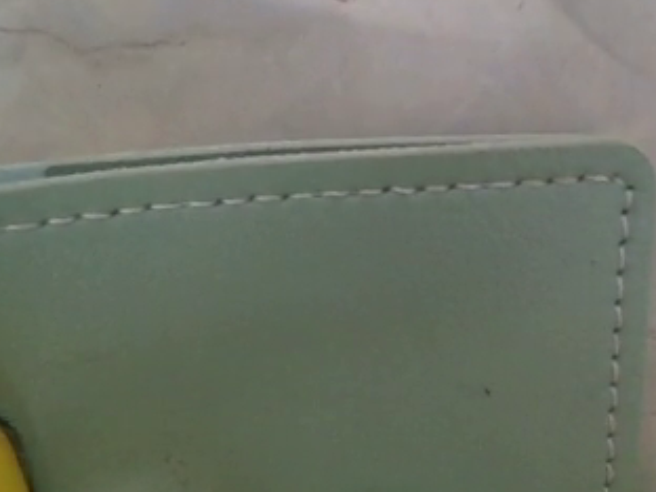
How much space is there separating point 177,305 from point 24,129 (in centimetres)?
4.3

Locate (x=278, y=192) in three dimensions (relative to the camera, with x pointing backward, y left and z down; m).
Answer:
(-0.075, 0.004, -0.005)

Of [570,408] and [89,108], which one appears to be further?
[89,108]

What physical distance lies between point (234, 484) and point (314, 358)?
0.016m

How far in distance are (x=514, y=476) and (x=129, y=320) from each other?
0.135 feet

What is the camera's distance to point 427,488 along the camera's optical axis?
83mm

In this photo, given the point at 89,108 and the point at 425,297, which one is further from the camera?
the point at 89,108

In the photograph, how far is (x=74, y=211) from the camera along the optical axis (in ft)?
0.246

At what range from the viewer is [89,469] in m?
0.081

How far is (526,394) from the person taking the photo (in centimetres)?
8.0

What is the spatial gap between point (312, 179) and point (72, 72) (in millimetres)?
42

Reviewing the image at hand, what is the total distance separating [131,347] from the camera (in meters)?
0.078

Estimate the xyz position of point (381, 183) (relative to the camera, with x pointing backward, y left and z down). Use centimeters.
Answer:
(-7.5, -0.5, -0.5)

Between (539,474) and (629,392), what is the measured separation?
0.041ft

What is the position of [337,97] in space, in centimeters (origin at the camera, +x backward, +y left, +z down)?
(-9.1, -0.1, -1.6)

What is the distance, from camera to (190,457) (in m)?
0.082

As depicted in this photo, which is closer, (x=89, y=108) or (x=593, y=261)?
(x=593, y=261)

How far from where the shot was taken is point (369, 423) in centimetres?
8.1

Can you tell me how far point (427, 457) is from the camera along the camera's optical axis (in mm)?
82

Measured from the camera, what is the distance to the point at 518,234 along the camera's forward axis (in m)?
0.076
